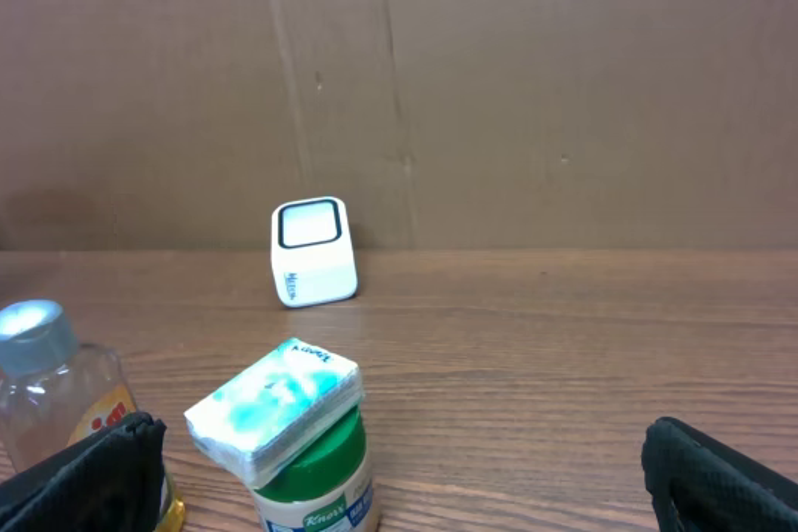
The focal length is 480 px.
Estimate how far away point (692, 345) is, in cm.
40.6
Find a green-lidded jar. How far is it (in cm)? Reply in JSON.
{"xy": [316, 500], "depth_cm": 23.4}
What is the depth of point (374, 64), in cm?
56.9
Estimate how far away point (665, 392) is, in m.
0.358
